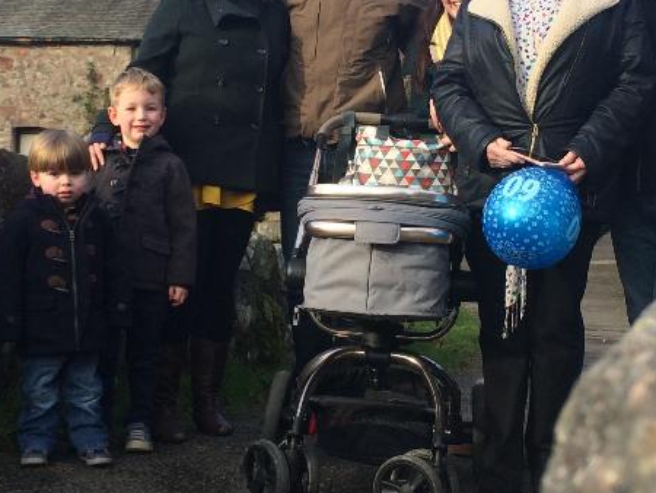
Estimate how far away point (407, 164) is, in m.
4.180
